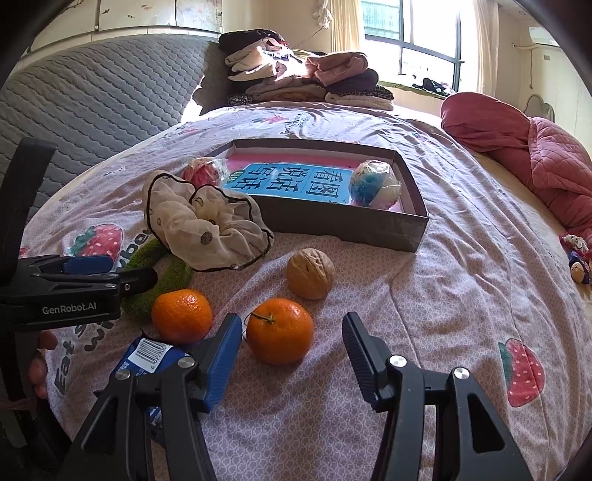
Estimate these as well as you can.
Q: Packing a shelf left to right in the order shown in the photo, does the walnut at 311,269 go in after or before the blue snack packet at 147,356?
a: after
b: before
A: a
Q: From the camera's viewpoint, would 'go left of the walnut' be a good hint for finding the blue snack packet at 147,356?
a: yes
b: no
A: a
Q: Tapping the box at 391,229 on its left edge sends it which way, away from the centre or toward the centre of the image?
a: toward the centre
b: away from the centre
A: b
